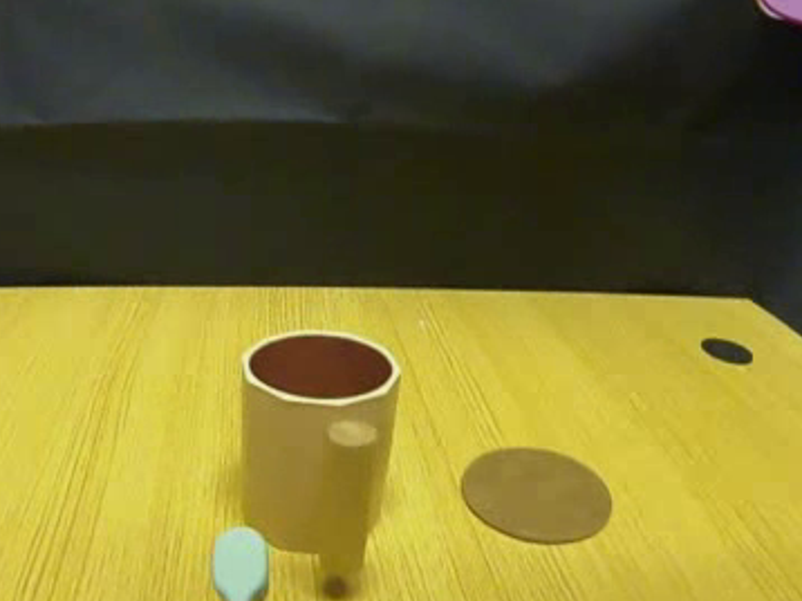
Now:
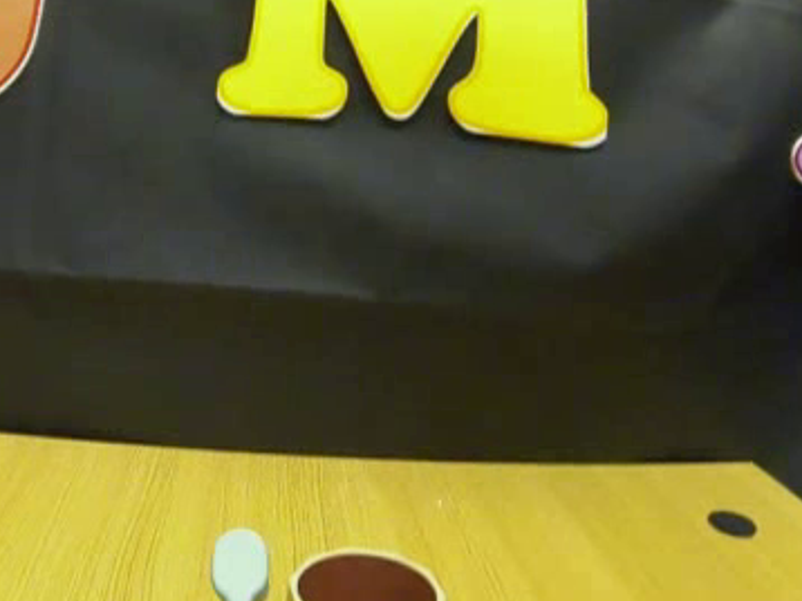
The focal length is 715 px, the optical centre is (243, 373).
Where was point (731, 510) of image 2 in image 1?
[725, 338]
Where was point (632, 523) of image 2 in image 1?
[621, 346]
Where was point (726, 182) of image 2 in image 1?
[689, 11]
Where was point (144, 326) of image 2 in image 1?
[117, 171]
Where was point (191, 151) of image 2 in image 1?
[150, 2]
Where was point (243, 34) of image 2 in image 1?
out of view
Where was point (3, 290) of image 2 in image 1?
out of view
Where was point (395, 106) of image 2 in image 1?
out of view
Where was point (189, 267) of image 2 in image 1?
[156, 111]
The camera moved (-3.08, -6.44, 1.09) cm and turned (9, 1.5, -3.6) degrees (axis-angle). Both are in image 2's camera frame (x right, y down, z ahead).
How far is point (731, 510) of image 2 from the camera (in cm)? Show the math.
Match in image 1: (725, 338)
Lens distortion: too large to triangulate
Depth by eye ≈ 52.8 cm
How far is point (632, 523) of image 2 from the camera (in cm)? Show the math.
Match in image 1: (621, 346)
Lens distortion: too large to triangulate
Depth by eye ≈ 51.7 cm
